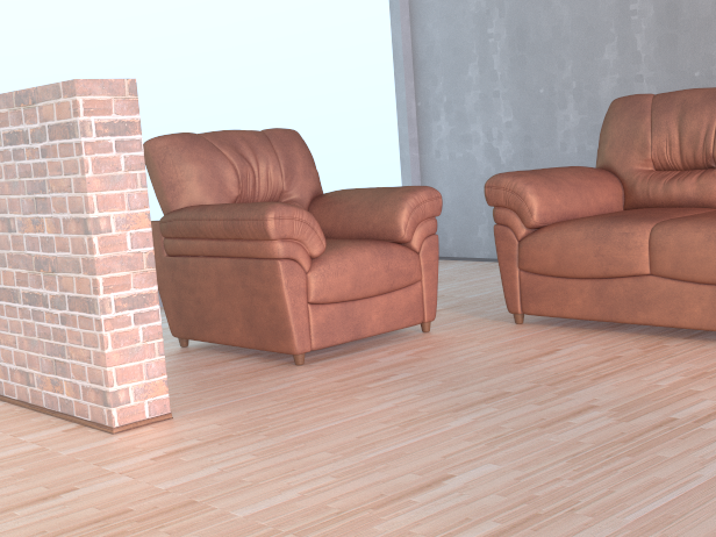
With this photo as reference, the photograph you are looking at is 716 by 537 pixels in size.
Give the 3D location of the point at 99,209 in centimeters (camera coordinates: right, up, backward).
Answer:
(-76, 17, -309)

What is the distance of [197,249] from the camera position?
13.6ft

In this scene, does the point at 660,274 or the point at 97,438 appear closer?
the point at 97,438

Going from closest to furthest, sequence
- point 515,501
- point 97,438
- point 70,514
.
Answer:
point 515,501, point 70,514, point 97,438

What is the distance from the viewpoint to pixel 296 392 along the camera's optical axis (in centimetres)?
350

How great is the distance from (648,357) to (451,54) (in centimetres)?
364

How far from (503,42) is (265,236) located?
3203 millimetres

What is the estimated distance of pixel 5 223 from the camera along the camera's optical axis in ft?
11.5

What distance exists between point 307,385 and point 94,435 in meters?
0.77

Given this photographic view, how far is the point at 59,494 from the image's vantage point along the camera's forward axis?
2.60m

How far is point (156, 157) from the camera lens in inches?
172

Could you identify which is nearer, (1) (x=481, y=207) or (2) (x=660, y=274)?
(2) (x=660, y=274)

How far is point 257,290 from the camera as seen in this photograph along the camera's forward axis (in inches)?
155

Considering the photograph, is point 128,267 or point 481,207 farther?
point 481,207

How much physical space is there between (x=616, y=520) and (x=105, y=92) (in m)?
1.92

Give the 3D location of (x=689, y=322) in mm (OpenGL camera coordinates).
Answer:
(1233, -201, -3776)

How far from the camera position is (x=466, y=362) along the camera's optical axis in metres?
3.76

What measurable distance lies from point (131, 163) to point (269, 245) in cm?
79

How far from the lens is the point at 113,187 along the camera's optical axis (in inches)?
123

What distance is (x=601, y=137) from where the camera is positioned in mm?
4849

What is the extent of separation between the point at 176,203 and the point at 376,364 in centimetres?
114

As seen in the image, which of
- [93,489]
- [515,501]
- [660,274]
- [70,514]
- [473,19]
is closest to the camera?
[515,501]

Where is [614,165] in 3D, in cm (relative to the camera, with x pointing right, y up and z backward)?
(119, 48, -473)
